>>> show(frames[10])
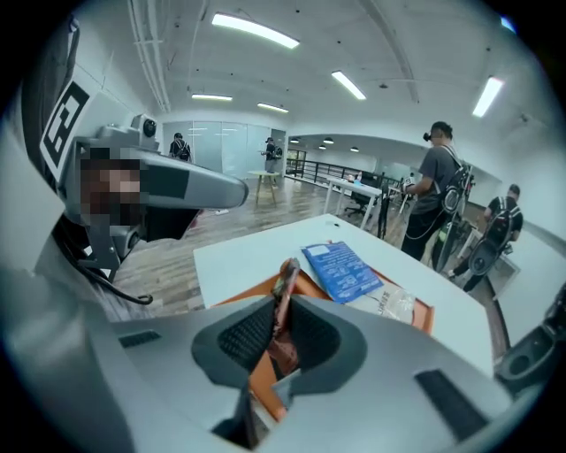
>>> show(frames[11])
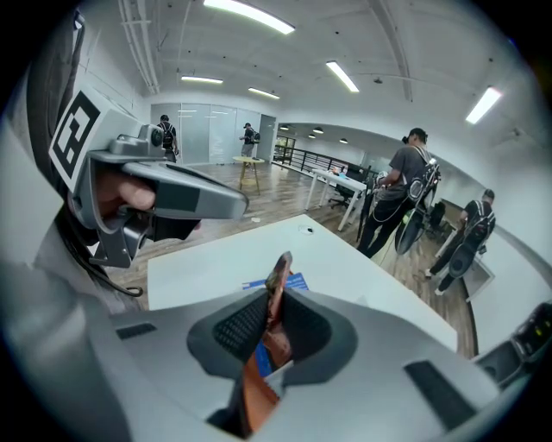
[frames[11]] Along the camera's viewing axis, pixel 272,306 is ninety-seven millimetres out.
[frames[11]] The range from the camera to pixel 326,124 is three thousand six hundred ninety-seven millimetres.
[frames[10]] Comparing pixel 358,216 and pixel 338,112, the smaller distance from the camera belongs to pixel 358,216.
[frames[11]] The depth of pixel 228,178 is three thousand two hundred forty-six millimetres.
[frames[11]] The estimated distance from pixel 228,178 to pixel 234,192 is three thousand five hundred ninety-seven millimetres.
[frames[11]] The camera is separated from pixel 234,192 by one hundred eight millimetres.
